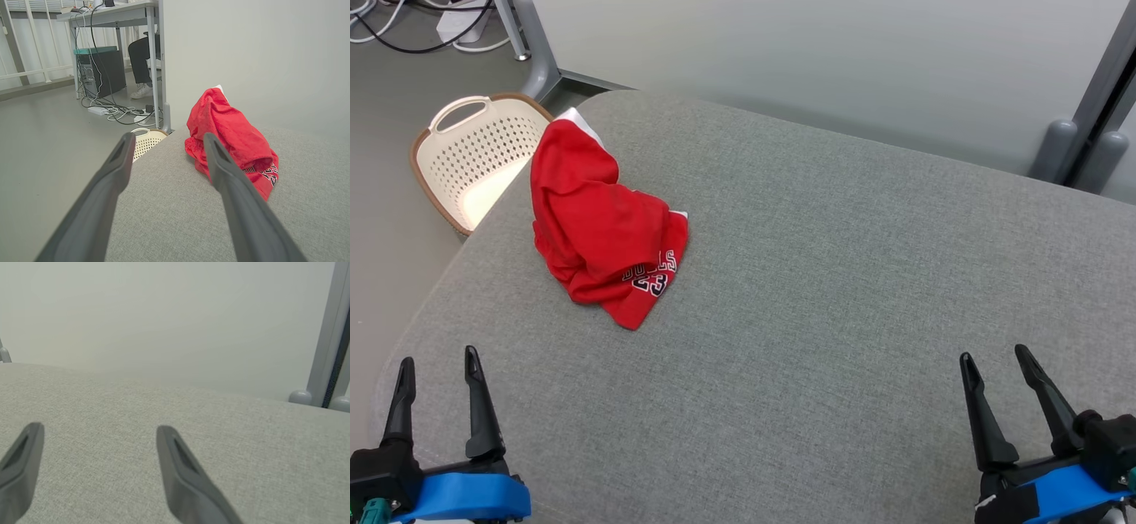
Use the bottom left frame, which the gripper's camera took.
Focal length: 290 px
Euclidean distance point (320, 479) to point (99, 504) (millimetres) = 169
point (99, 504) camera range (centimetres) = 20.8
